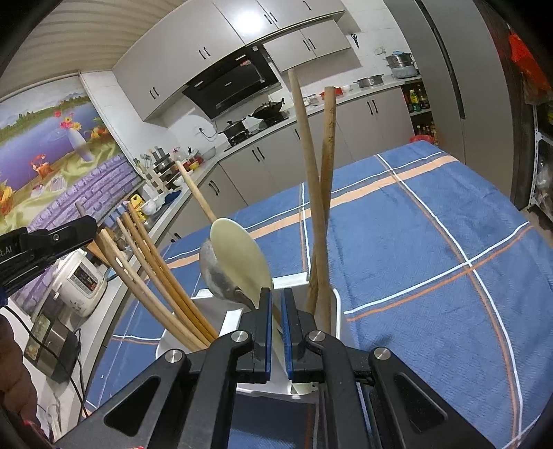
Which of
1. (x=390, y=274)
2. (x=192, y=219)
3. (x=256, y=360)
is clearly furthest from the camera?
(x=192, y=219)

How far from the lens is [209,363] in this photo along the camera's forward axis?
62 mm

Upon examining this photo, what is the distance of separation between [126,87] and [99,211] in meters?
1.629

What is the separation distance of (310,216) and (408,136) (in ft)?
6.789

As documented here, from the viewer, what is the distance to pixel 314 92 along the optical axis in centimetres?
191.8

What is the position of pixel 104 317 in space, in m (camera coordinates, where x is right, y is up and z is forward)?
(-0.656, -0.307, 0.592)

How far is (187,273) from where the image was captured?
42.2cm

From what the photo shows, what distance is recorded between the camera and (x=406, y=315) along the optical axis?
16.1 cm

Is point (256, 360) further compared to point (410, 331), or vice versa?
point (410, 331)

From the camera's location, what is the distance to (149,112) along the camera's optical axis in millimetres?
1755

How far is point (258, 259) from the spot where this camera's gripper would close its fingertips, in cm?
2.7

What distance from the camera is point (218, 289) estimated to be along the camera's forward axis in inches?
6.03

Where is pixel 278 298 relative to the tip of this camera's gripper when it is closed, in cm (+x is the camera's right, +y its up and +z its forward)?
(0.3, -0.5, 1.3)

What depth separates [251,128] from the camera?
204.7cm

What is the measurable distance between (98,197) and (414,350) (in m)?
1.811

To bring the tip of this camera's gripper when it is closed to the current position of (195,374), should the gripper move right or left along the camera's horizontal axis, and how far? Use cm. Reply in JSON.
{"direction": "left", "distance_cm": 2.9}

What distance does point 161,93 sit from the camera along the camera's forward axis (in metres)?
1.628

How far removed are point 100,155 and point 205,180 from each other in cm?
100.0

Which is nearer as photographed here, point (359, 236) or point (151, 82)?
point (359, 236)

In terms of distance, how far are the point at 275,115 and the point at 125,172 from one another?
1.540 meters

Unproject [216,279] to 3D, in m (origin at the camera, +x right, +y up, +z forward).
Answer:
(-0.042, -0.031, 0.153)

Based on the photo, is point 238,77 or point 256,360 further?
point 238,77

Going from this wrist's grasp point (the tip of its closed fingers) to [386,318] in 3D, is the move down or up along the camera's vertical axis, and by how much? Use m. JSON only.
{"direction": "down", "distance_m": 0.039}

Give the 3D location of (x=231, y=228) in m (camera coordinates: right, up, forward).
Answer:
(-0.024, 0.006, 0.119)

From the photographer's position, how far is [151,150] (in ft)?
6.200

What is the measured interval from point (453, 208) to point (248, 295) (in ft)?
0.913

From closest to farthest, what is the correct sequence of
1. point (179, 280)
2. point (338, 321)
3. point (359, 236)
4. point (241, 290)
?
point (338, 321) → point (241, 290) → point (359, 236) → point (179, 280)
